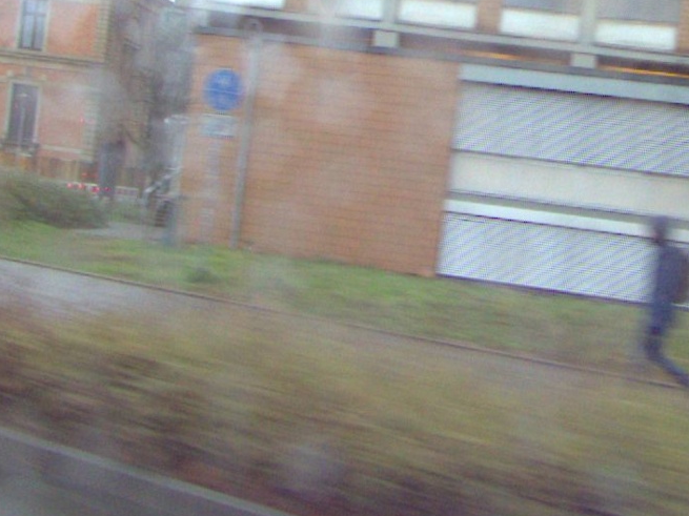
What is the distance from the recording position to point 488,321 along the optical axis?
13628 mm

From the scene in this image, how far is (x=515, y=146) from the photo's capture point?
23021 mm

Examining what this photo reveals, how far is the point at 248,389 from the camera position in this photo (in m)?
6.09

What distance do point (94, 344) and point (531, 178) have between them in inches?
688

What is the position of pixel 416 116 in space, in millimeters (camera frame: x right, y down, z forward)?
(1650, -3089, 23416)

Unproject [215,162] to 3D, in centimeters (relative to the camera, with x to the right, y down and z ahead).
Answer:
(-298, -216, 2463)

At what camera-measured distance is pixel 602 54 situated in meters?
34.3

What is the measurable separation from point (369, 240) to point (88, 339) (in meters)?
17.2

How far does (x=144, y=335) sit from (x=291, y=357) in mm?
1162

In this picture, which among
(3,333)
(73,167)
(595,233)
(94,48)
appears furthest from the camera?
(94,48)

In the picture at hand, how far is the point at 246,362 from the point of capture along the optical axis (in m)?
6.40

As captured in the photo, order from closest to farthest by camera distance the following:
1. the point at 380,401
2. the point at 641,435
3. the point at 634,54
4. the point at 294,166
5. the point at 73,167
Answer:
the point at 641,435 → the point at 380,401 → the point at 294,166 → the point at 634,54 → the point at 73,167

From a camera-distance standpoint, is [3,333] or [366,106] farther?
[366,106]

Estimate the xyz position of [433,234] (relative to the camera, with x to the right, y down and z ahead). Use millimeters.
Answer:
(2053, -494, 23317)

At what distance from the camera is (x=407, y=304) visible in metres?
14.4

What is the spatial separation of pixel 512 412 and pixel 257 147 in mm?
19539

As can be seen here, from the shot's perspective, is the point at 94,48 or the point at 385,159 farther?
the point at 94,48

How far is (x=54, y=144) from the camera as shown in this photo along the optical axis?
51022 mm

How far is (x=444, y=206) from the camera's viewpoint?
76.4ft

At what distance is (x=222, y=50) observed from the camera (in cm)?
2454

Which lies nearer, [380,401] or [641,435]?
[641,435]

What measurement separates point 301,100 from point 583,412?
19638 millimetres

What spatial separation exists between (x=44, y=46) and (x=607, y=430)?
163 feet
